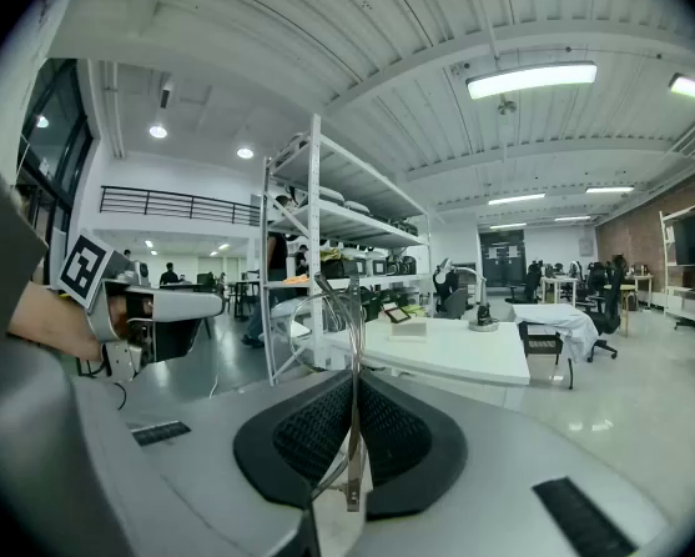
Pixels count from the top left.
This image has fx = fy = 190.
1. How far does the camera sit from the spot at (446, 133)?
Approx. 1.92 meters.
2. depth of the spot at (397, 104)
Approx. 1.56 meters.
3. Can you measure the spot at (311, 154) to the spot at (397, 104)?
Approx. 1.59 meters.
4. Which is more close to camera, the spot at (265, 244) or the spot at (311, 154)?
The spot at (311, 154).
